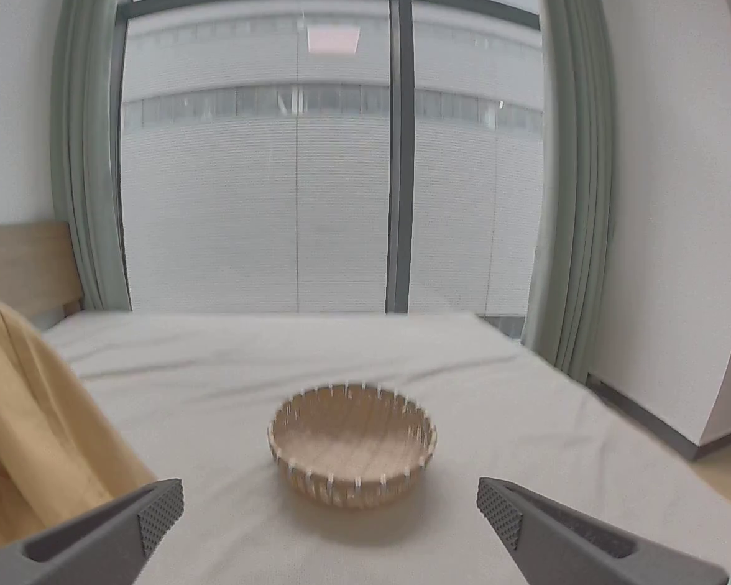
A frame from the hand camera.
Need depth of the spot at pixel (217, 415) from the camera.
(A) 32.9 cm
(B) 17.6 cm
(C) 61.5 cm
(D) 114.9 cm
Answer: C
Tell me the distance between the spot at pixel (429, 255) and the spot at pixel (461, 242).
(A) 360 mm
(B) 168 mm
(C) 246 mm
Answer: B
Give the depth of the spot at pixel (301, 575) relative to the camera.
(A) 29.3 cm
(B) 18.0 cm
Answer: A
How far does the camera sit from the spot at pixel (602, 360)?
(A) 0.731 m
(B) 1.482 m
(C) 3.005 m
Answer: B
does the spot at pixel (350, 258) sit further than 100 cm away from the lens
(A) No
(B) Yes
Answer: B
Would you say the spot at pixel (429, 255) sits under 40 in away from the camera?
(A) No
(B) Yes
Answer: A
